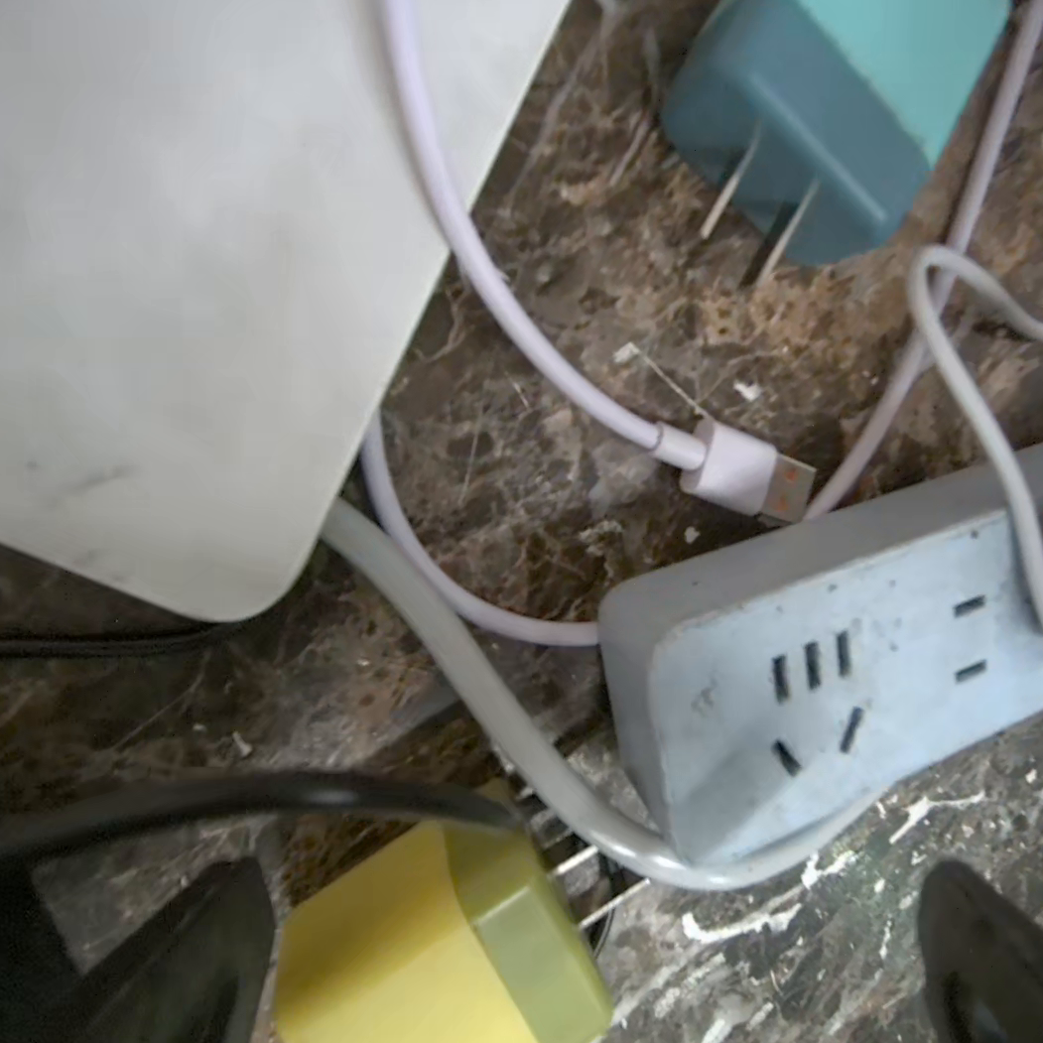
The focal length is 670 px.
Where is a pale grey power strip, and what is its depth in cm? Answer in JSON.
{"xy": [837, 650], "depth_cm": 11.3}
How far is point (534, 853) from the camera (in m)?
0.11
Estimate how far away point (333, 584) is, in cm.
11.5
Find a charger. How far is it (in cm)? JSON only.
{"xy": [844, 46], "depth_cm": 10.0}
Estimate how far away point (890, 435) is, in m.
0.15
